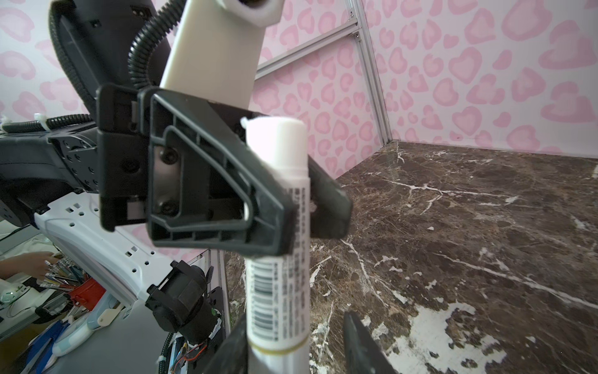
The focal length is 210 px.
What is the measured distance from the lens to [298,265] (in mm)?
73

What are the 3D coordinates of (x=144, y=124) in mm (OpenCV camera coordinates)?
(-65, -25, 90)

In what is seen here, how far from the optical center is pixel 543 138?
45.1 centimetres

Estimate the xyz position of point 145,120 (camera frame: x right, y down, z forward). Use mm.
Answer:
(-65, -27, 90)

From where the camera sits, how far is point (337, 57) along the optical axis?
718 millimetres

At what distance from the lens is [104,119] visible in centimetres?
9.1

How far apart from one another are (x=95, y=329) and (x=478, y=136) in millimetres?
1139

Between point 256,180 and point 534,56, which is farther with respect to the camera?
point 534,56

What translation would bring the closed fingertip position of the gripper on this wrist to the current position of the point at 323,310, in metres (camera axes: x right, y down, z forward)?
(0.046, 0.146, 0.263)

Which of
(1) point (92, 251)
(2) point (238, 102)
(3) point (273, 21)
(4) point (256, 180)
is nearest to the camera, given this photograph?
(4) point (256, 180)

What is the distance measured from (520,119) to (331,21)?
0.575 metres

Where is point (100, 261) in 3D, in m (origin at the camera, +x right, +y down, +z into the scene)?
(-0.302, 0.105, 0.320)

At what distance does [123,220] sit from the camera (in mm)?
105

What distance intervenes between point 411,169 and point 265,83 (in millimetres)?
496

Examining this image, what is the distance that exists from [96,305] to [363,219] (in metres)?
0.778

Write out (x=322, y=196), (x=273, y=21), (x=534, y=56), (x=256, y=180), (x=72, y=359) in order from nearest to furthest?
(x=256, y=180) → (x=322, y=196) → (x=273, y=21) → (x=534, y=56) → (x=72, y=359)

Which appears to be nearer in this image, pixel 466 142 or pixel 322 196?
pixel 322 196

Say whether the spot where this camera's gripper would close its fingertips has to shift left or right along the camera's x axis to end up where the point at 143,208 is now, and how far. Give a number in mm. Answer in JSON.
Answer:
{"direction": "left", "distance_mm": 79}

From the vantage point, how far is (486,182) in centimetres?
43.5

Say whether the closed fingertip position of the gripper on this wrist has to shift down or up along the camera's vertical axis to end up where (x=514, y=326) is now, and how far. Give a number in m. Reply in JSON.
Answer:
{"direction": "down", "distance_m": 0.100}

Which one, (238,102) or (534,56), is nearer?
(238,102)

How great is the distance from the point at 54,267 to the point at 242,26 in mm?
868

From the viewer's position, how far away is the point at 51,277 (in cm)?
59.3

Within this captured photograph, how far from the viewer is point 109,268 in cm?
32.2

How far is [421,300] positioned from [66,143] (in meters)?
0.444

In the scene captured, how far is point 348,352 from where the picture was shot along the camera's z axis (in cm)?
8.2

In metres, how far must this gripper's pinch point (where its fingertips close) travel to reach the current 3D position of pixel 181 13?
0.166
